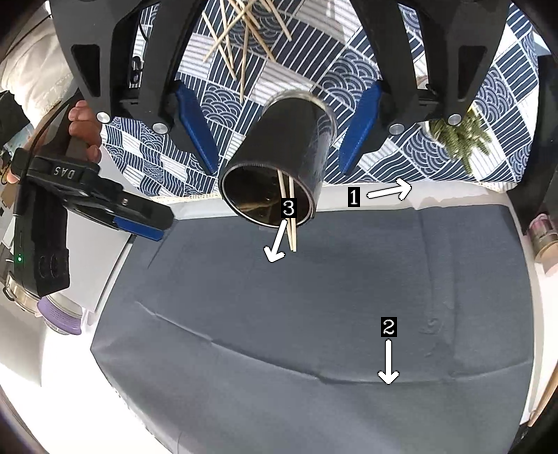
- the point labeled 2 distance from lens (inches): 8.1
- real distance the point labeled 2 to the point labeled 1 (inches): 14.1
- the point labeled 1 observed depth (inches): 15.0
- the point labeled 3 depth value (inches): 16.5
